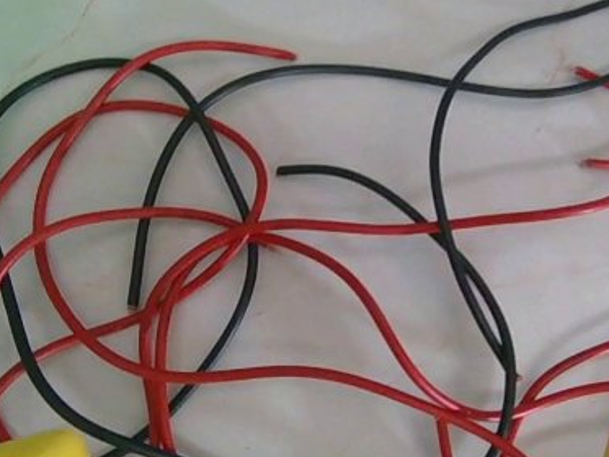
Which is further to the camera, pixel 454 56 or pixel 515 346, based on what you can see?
pixel 454 56

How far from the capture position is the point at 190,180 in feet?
0.672

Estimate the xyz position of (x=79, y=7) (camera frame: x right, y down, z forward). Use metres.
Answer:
(-0.074, -0.073, 0.213)

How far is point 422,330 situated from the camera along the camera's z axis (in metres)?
0.203

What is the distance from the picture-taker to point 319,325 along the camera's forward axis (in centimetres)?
20.0

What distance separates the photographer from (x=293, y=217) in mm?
206

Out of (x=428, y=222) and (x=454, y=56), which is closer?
(x=428, y=222)

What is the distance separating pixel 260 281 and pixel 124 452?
62mm

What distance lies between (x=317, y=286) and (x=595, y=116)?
120 mm

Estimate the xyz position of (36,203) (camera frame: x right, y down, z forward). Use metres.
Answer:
(-0.080, -0.008, 0.195)

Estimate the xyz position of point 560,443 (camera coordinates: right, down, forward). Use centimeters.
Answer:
(8.2, 6.9, 20.1)

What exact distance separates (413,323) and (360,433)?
0.038 m

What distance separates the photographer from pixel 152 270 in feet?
0.648

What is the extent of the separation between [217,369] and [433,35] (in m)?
0.136

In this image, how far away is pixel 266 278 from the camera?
7.92 inches

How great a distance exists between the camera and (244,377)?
0.187 m

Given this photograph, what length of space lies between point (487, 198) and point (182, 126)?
10.4 cm

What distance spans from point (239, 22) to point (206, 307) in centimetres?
9.7

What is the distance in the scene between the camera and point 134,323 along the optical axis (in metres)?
0.193

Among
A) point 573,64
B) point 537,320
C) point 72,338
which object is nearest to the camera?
point 72,338

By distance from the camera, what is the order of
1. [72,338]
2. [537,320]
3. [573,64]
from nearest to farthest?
1. [72,338]
2. [537,320]
3. [573,64]

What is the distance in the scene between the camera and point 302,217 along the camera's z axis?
0.206 m
